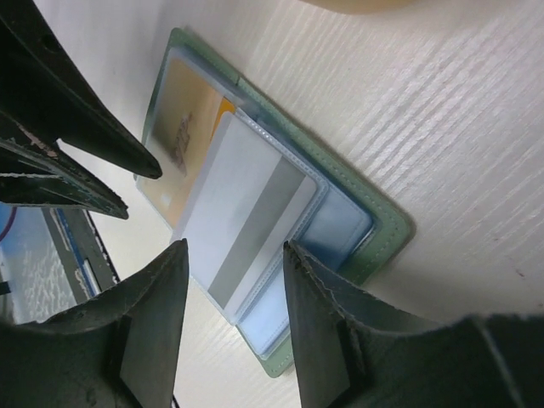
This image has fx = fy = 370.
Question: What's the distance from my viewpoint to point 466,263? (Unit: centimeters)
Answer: About 11.5 cm from the camera.

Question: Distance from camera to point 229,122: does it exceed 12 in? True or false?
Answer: false

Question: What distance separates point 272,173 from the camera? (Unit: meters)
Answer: 0.153 m or so.

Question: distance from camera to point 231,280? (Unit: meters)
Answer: The depth is 0.178 m.

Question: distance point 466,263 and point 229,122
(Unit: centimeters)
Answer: Looks like 10.7 cm.

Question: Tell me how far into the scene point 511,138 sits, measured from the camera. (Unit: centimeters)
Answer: Estimated at 10.4 cm.

